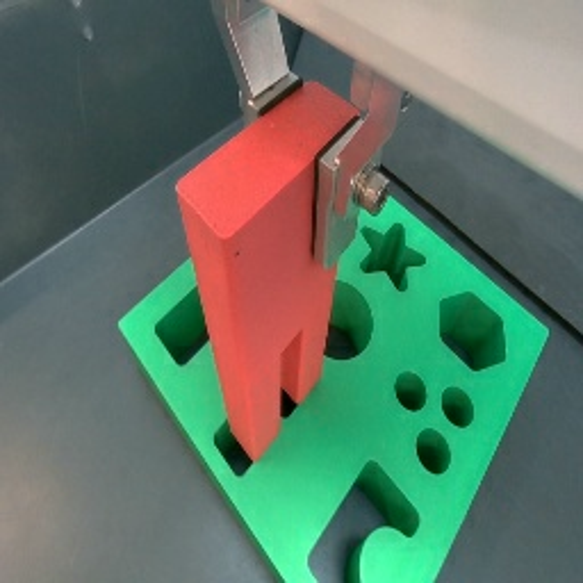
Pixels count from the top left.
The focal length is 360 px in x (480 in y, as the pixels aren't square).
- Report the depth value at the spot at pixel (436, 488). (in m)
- It's about 0.213 m away.
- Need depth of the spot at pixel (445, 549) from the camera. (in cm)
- The depth is 19.9 cm.
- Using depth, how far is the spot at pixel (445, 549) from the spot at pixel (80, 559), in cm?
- It comes to 22.8 cm.
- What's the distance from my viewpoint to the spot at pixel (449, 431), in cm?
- 22.9 cm, roughly.
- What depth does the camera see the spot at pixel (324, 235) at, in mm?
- 127 mm, roughly.
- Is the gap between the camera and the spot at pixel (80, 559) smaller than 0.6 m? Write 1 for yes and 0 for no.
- 1
